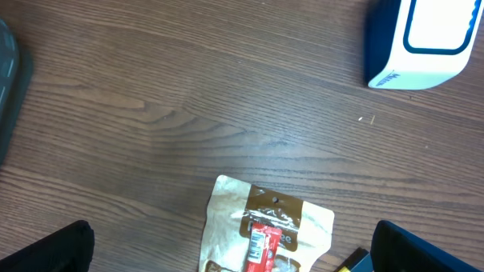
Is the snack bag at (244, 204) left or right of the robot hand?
right

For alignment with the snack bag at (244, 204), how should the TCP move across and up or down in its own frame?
1.9 cm right / 13.2 cm down

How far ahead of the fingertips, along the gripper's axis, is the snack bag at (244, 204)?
18.1 cm

